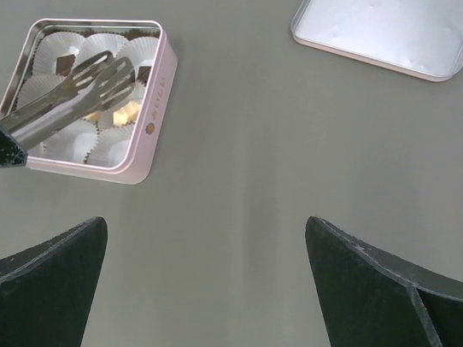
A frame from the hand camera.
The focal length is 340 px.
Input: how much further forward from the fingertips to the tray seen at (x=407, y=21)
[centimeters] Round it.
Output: I'd say 29 centimeters.
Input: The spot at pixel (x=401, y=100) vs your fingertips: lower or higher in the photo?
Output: The spot at pixel (x=401, y=100) is higher in the photo.
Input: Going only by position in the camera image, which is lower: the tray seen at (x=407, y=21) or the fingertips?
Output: In the camera image, the fingertips appear lower than the tray seen at (x=407, y=21).
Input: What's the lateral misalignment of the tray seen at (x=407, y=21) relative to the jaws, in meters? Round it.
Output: Should be 0.22 meters right.
